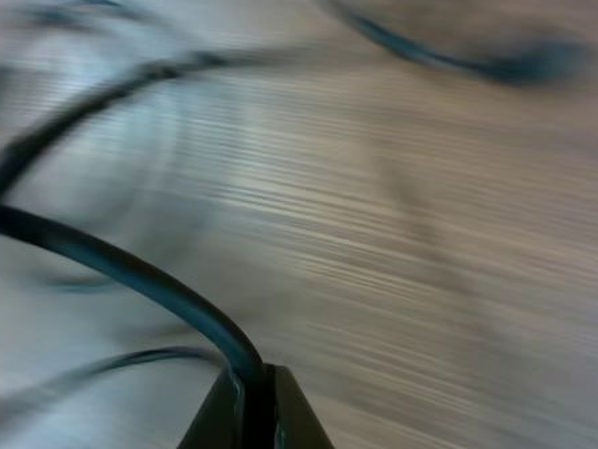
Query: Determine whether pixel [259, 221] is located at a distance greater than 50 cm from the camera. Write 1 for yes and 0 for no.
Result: 0
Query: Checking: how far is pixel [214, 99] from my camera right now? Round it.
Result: Approximately 22 cm.
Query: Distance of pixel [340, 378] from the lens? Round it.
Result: It's roughly 21 cm from the lens.
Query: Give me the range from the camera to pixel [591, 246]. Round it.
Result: Maybe 19 cm.
